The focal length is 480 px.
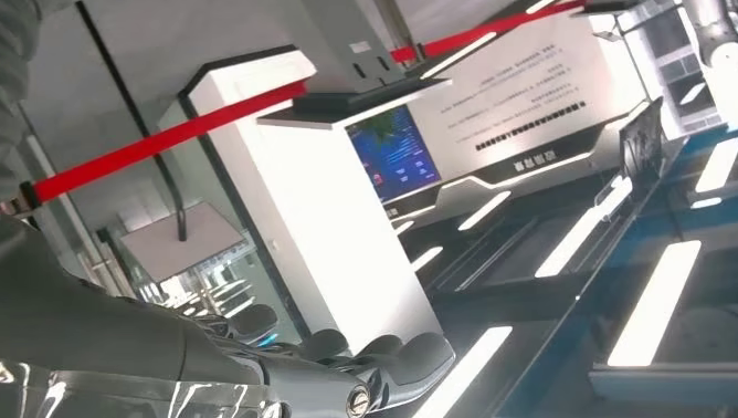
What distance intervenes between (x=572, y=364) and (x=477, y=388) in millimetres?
562

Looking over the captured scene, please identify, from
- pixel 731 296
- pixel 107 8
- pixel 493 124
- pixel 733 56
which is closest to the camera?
pixel 733 56

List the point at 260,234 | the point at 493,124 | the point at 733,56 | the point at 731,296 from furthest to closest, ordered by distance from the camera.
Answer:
the point at 493,124 > the point at 260,234 > the point at 731,296 > the point at 733,56

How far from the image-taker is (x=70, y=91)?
2.38 m

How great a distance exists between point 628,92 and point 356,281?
4436 millimetres

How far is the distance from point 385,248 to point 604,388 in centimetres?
179.7

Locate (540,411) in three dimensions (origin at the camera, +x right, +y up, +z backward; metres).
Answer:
(0.893, -1.061, -2.493)

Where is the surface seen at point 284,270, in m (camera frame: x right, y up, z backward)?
(-0.638, -0.463, -3.530)

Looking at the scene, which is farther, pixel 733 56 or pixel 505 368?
pixel 505 368

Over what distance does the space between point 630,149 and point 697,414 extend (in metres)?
2.64

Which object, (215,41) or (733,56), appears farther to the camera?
(215,41)

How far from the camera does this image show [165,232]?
1409 mm

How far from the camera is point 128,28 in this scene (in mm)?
2244

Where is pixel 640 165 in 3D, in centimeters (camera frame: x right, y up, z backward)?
(234.7, 37.4, -429.7)

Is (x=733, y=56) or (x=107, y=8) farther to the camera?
(x=107, y=8)

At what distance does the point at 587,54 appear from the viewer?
237.06 inches

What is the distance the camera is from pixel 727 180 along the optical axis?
3.94 metres

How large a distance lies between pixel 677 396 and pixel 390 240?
6.874 feet

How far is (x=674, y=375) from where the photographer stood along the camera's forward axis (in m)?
2.13

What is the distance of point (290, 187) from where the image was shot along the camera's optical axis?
3.36 metres

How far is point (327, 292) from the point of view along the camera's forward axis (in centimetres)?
333.3

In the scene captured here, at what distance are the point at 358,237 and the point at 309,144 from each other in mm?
783

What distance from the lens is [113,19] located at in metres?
2.10
